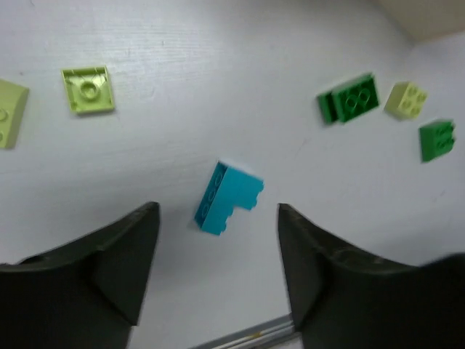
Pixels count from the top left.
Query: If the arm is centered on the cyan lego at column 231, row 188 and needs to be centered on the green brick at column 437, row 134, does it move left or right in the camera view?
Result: right
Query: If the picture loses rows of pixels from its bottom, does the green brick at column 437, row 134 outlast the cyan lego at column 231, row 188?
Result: yes
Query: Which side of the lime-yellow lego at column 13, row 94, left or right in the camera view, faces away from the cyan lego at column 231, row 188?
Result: left
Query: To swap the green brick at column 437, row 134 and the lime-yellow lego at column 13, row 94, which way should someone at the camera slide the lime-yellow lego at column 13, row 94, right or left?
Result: right
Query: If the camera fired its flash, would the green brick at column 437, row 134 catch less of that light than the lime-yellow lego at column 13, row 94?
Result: yes
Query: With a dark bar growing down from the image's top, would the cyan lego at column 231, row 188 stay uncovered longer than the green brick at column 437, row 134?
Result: yes
